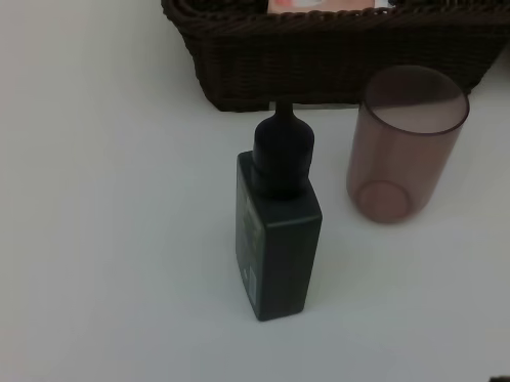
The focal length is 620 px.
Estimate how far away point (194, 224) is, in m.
0.459
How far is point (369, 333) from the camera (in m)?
0.412
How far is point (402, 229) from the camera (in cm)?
46.6
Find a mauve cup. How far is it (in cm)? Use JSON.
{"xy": [414, 110], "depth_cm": 41.5}
